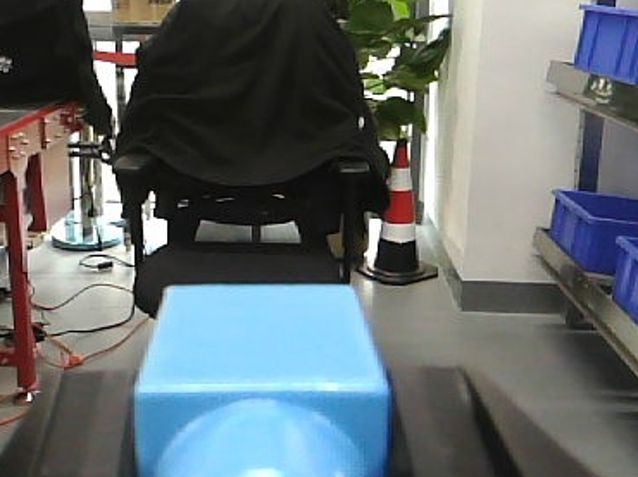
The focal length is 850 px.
Q: Any idea how far the spot at pixel (497, 360) is from the spot at pixel (35, 19) (cm)? Roughly is fine.
A: 176 cm
Q: How far is the spot at pixel (347, 209) from where the picture was taken (cm)? Roughly is fine.
A: 208 cm
Q: which is nearer, the spot at pixel (35, 19) or the spot at pixel (411, 291)
A: The spot at pixel (35, 19)
Q: depth from camera for the spot at pixel (140, 143)
Measure in cm. Roughly is fine.
A: 210 cm
Q: is the spot at pixel (481, 131) further away than 200 cm from cam
A: Yes
Q: What is the distance between the camera and the spot at pixel (587, 364) (cm)? Roughly is fine.
A: 277 cm
Q: Camera-to-spot at pixel (497, 360) range (cm)? Roughly is fine.
A: 278 cm
